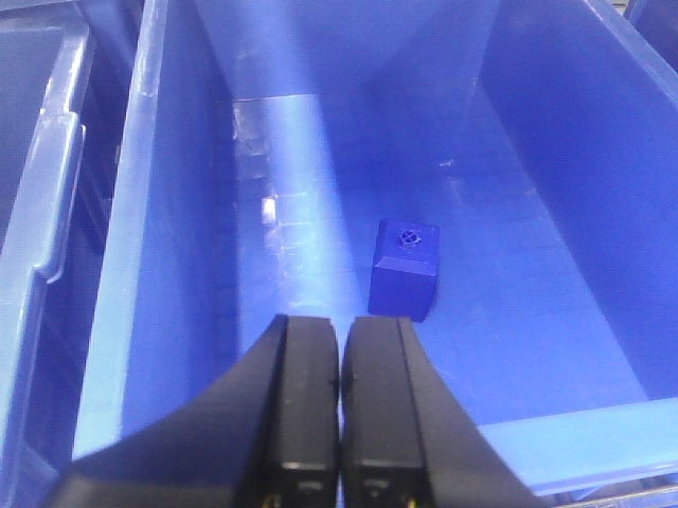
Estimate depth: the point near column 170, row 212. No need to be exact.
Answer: 318 mm
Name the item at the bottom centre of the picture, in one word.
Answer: Gripper
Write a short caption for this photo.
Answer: A dark gripper reaches into a blue bin holding a small blue block.
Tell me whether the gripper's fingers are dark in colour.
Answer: Yes, the gripper's fingers are dark.
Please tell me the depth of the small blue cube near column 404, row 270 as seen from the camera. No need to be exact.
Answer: 356 mm
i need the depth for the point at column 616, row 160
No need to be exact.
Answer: 382 mm
